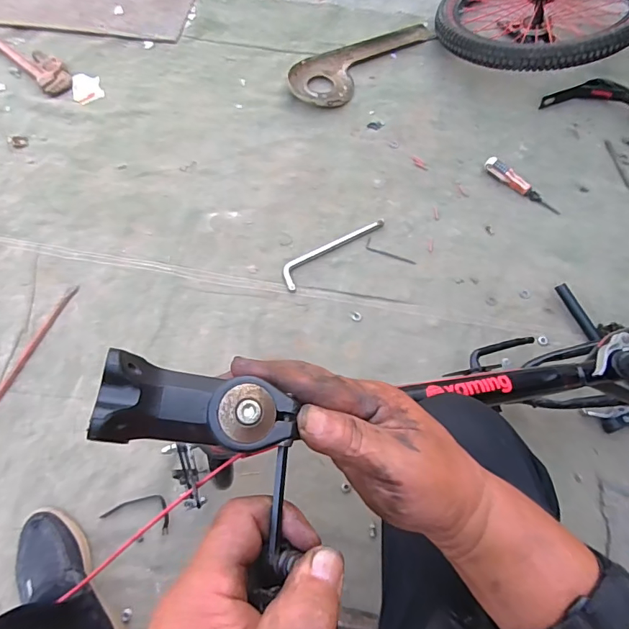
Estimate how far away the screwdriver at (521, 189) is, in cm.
98.3
